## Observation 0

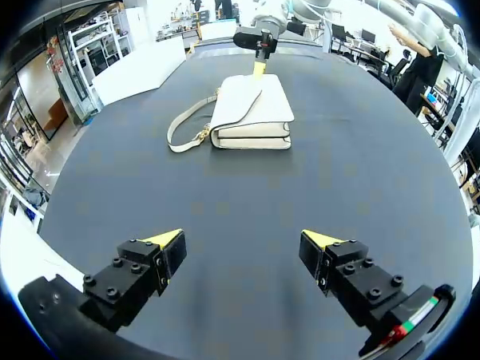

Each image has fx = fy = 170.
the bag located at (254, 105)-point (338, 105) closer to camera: the bag located at (254, 105)
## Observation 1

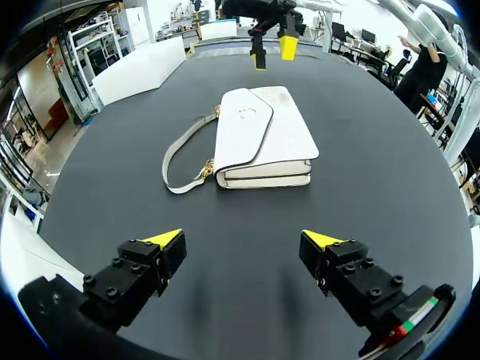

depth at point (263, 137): 9 in
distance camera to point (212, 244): 8 in
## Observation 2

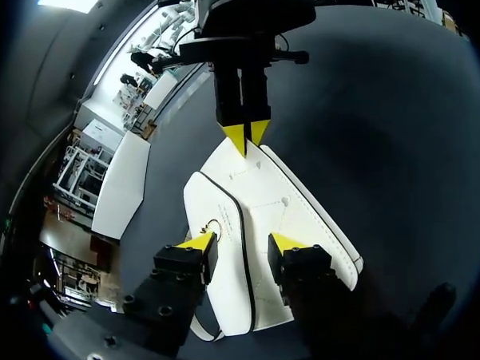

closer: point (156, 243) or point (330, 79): point (330, 79)
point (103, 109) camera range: 147 in
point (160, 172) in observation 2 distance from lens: 19 in
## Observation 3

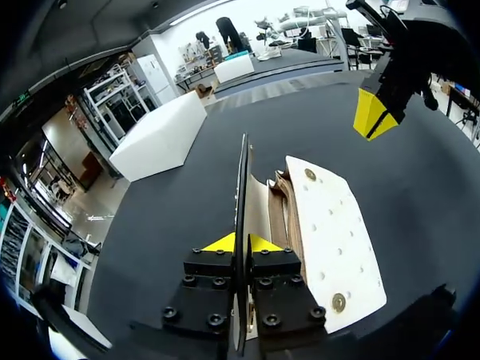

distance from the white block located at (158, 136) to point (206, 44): 200 in
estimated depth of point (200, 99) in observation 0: 16 in
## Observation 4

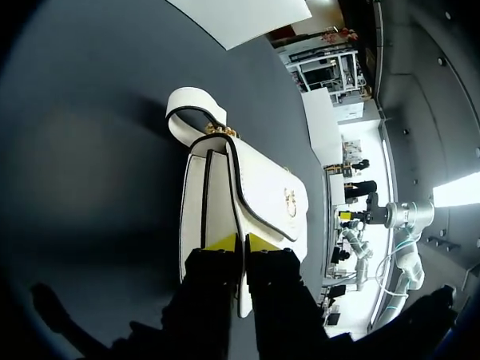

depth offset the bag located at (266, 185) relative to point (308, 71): -101 in
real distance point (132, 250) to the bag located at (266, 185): 5 in
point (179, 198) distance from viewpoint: 5 in
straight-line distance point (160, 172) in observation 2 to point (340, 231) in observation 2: 20 in
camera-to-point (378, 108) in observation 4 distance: 132 in
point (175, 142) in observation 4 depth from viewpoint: 5 in
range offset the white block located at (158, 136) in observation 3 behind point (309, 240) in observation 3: 13 in
